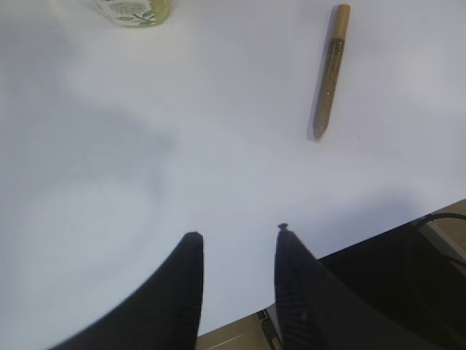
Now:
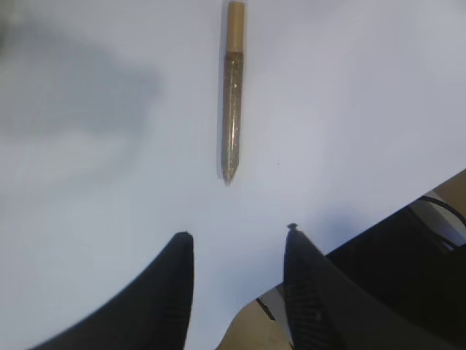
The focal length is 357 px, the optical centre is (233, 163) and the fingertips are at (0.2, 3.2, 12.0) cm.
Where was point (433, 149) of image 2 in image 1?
out of view
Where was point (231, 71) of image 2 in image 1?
[333, 52]
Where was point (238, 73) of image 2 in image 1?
[338, 55]
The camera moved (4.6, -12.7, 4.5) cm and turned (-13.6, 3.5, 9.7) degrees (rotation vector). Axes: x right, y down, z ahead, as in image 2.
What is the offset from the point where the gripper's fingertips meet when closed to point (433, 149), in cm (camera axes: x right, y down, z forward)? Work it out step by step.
Same point in image 1: out of view, so can't triangulate
Depth by eye ~ 30.8 cm
Right of the camera ~ 17.1 cm
Down from the camera ~ -1.2 cm
From the fingertips = (right, down, depth) - fingertips = (17.1, -1.2, 30.8) - (0.2, 3.2, 12.0) = (16.9, -4.4, 18.8) cm
Would closing now pinch that exact spot? no
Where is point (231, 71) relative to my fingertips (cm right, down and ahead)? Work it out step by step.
Same point in image 1: (333, 52)
Lens distortion: small
Corrected for the turn = (333, 52) rotated by (13.6, -3.5, -9.7) degrees = (290, -63)
Shift in y = -63 - 71 = -134 px
Pixels from centre = -63 - 163 = -226 px
Depth = (focal length * move down - pixels from centre * move ahead) / shift = (357 * (-12.7) - (-226) * 4.5) / (-134) = (-4533.9 - (-1017)) / (-134) = -3516.9 / (-134) = 26.2 cm
Right of the camera = (x - centre x) * depth / focal length = (231 - 233) * 26.2 / 357 = -0.1 cm
Down from the camera = (y - centre y) * depth / focal length = (71 - 163) * 26.2 / 357 = -6.8 cm
From the fingertips = (right, down, depth) - fingertips = (-0.1, -6.8, 26.2) - (0.2, 3.2, 12.0) = (-0.3, -10.0, 14.2) cm
Would closing now pinch that exact spot? no
